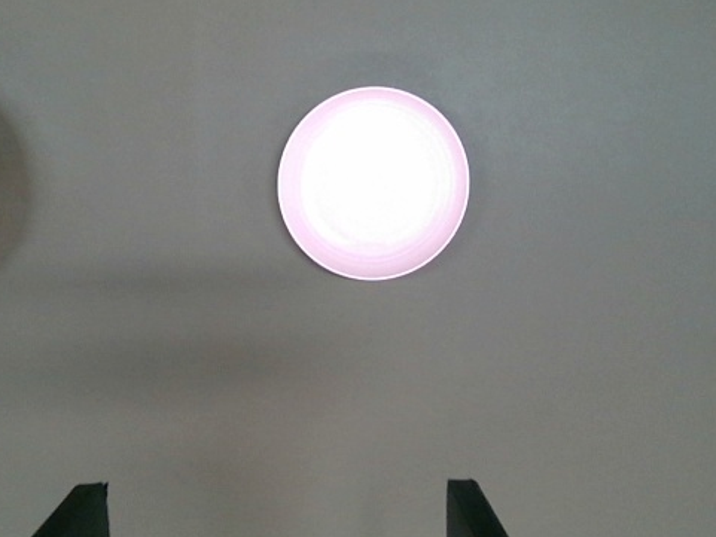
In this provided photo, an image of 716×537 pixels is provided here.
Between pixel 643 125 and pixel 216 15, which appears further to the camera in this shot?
pixel 643 125

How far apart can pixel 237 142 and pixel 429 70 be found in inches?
8.44

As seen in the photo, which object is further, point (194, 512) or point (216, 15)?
point (194, 512)

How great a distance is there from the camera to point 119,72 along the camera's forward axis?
0.591m

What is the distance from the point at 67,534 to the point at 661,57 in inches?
27.02

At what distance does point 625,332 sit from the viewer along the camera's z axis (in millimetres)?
665

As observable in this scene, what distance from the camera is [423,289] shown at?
0.644 m

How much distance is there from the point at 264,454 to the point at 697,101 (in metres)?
0.610

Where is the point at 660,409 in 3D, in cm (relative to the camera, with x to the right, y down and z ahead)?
(34.7, 16.3, 68.2)

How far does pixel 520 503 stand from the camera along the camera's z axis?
27.20 inches

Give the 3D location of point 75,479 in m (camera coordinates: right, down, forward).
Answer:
(-0.338, 0.253, 0.657)

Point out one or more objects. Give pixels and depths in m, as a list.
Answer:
- pink plate (374, 185): 0.616 m

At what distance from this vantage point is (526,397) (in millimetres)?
671

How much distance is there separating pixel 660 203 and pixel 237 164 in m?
0.457

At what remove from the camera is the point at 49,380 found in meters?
0.637

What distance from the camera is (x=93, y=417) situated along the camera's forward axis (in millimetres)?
646

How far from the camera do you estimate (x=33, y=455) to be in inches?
25.57
